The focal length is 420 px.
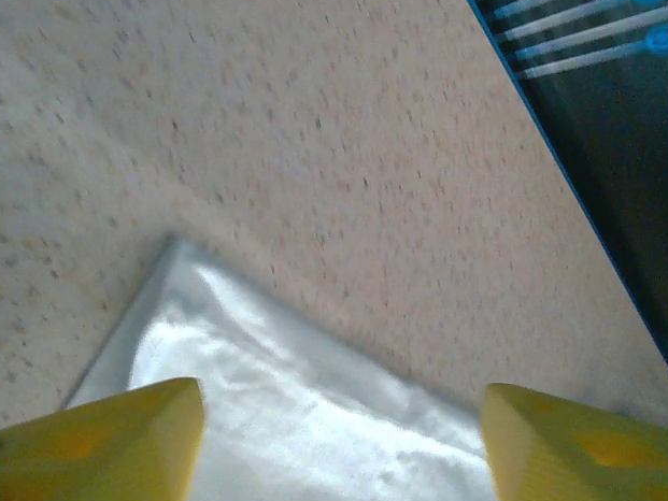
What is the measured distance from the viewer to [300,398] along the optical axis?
23.4 centimetres

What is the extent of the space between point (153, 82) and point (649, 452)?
0.625 ft

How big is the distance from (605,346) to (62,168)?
54.4cm

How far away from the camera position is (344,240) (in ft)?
0.781

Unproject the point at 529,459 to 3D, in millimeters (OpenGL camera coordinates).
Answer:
(34, -36, -72)

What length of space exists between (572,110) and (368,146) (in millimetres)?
207

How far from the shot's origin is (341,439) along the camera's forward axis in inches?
10.08

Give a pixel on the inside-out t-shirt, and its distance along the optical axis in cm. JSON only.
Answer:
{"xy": [314, 421], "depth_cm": 24.2}

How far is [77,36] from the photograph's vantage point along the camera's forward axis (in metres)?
0.153

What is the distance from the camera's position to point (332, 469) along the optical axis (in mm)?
255

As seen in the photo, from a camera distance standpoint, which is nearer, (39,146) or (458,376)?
(39,146)

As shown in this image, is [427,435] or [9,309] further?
[427,435]

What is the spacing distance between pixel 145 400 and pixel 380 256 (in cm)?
18.9

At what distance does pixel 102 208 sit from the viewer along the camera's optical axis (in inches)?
6.51

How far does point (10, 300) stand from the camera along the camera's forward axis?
0.152 meters

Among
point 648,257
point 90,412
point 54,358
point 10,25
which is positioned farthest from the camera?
point 648,257

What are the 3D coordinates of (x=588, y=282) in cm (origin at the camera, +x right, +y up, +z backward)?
(26.5, -3.3, -43.0)

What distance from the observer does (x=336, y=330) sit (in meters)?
0.243

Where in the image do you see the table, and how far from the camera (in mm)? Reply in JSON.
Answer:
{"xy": [314, 154], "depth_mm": 219}
